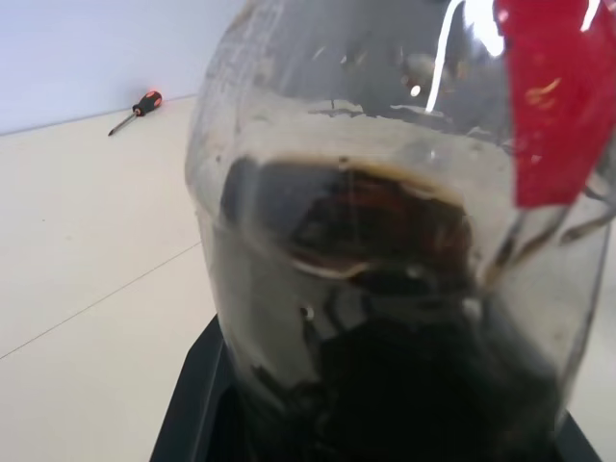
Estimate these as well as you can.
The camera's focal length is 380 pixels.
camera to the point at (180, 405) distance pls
2.5 inches
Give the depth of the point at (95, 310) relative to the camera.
10.8 inches
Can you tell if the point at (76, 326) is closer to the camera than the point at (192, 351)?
No
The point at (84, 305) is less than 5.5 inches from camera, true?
No
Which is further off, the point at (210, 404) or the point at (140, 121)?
The point at (140, 121)
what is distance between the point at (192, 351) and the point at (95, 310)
9.5 inches
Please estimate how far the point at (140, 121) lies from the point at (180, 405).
23.9 inches
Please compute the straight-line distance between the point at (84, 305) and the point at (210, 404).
10.4 inches
